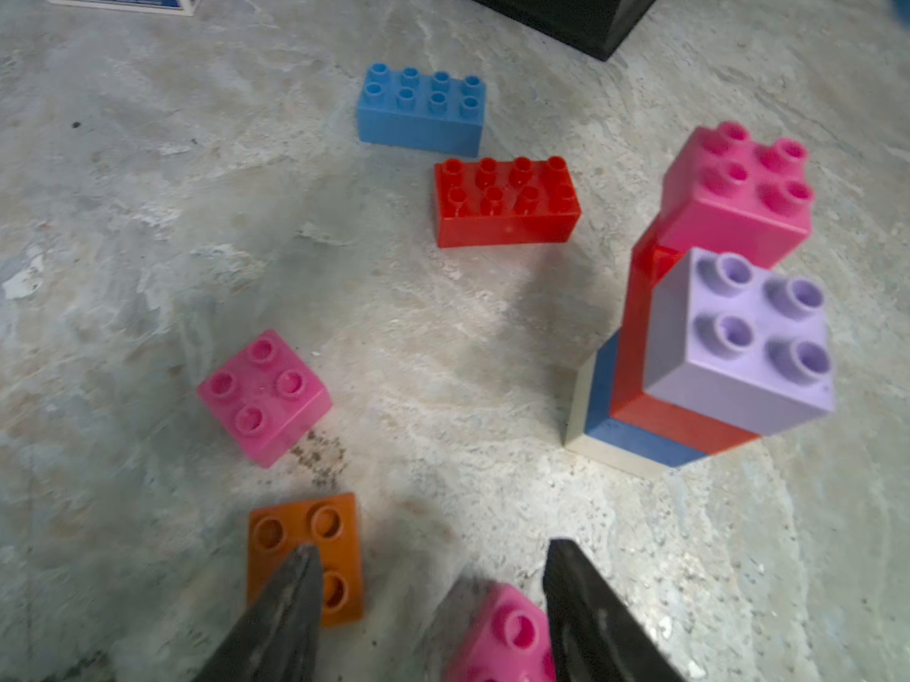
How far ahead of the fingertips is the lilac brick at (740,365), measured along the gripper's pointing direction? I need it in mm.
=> 14
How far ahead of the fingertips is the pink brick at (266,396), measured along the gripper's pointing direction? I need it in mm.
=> 51
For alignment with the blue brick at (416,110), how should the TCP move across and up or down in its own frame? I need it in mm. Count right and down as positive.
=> -7, -81
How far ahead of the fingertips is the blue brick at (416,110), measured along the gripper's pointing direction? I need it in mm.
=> 167
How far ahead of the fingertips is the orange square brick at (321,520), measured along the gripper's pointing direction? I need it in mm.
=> 22
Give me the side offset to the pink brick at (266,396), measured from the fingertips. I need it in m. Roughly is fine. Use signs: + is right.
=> -0.05
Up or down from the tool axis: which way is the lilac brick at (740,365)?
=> up
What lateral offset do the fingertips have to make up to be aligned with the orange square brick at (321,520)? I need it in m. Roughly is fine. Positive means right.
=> -0.03
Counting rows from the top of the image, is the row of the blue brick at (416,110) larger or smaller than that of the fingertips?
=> smaller
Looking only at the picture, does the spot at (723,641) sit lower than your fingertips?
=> yes
